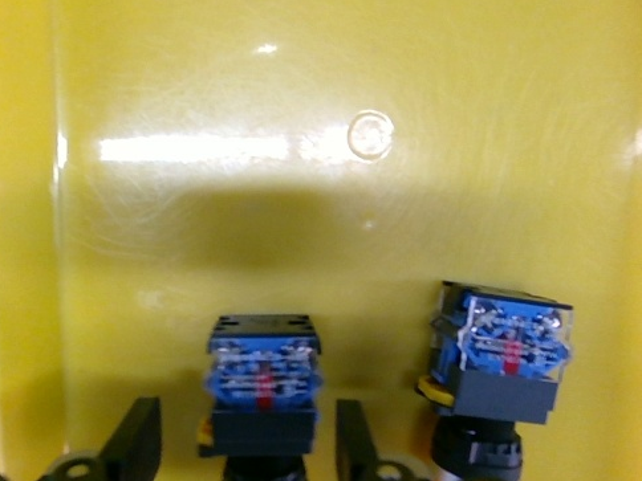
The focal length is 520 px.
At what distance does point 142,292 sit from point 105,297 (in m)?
0.013

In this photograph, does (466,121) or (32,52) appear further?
(466,121)

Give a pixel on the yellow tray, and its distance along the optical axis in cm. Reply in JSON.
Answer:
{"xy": [321, 119], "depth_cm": 17.8}

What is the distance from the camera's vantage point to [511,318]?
165 millimetres

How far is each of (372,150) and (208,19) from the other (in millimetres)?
71

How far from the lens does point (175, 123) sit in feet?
0.565

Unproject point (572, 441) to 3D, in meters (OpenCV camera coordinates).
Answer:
(0.096, 0.077, 0.203)

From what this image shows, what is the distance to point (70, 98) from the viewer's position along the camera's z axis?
16.7cm

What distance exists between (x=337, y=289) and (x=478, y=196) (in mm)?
60

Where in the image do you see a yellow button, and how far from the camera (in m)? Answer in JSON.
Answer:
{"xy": [263, 379], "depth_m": 0.157}

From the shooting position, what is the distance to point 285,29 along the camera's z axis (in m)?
0.173

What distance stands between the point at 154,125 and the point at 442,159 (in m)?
0.101

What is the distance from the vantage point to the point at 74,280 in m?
0.173

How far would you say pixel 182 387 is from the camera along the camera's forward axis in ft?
0.597

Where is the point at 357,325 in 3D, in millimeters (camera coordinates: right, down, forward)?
(13, 31, 187)

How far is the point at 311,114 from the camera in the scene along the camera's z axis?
0.177m

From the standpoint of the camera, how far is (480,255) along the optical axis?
7.48 inches
